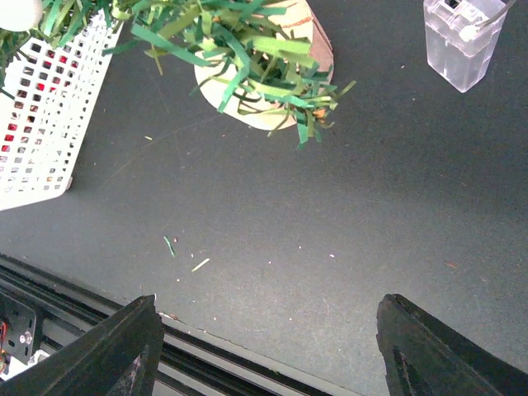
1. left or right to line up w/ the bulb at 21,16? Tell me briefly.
Looks like left.
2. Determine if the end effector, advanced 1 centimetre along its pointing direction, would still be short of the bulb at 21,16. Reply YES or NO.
YES
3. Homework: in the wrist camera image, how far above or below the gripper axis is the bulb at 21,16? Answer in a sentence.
It's 7.8 centimetres up.
